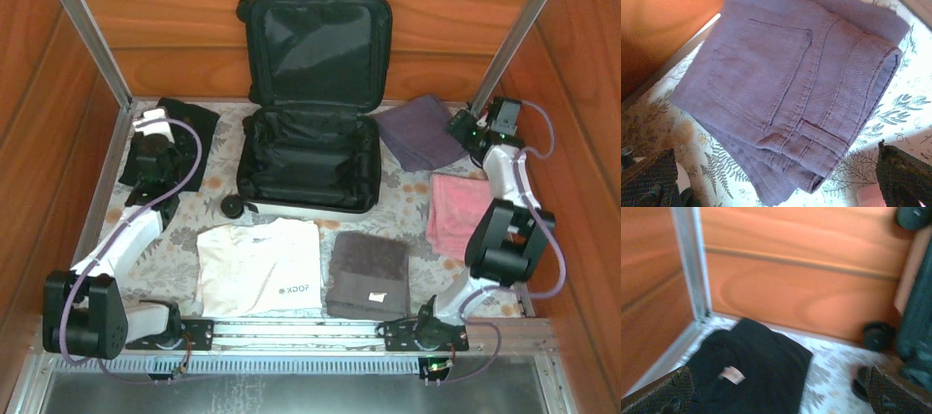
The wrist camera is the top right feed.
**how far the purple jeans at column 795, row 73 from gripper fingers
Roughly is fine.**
about 18 cm

